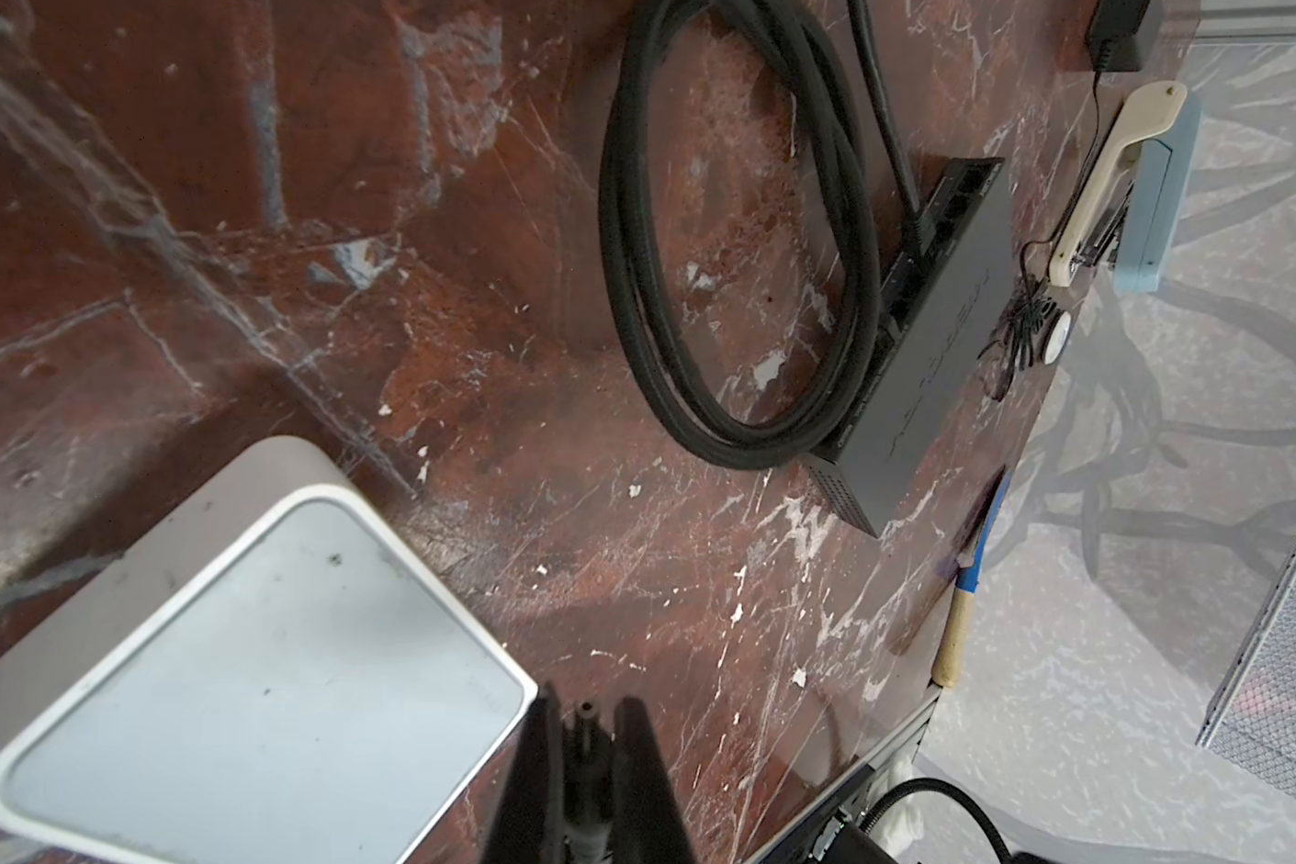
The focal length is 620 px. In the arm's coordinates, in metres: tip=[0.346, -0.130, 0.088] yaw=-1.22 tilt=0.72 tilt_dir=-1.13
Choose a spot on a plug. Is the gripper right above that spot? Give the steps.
Plug: pixel (582, 715)
Going straight down, the gripper lands at: (585, 740)
Gap right in the image ≈ 0.000 m
Gap up in the image ≈ 0.003 m
Image right, in the arm's axes = (cos(yaw), sin(yaw)) = (cos(-1.22), sin(-1.22)) = (0.344, -0.939)
Image up, in the arm's axes = (-sin(yaw), cos(yaw)) = (0.939, 0.344)
Move = gap right · image right + gap up · image up = 0.000 · (0.344, -0.939) + 0.003 · (0.939, 0.344) = (0.003, 0.001) m
New position = tip + move = (0.346, -0.130) + (0.003, 0.001) = (0.349, -0.129) m
Length of the move = √(0.003² + 0.001²) = 0.003 m
Lined up (within 0.02 m)? 0.003 < 0.02, so yes
